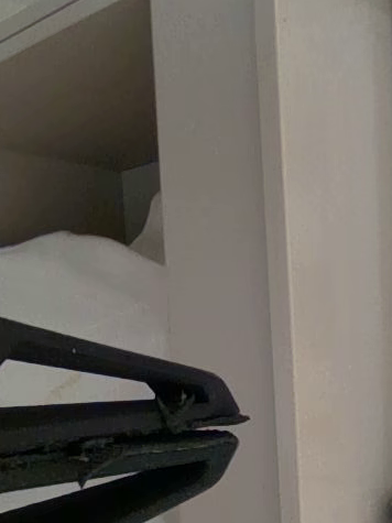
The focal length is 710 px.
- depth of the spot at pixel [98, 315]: 0.643 m
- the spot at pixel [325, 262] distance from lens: 0.431 m
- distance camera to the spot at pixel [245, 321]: 0.417 m
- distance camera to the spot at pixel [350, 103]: 0.469 m
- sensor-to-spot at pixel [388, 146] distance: 0.505 m
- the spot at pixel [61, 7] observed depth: 0.560 m
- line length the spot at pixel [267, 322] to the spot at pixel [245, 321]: 0.015 m
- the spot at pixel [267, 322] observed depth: 0.408 m
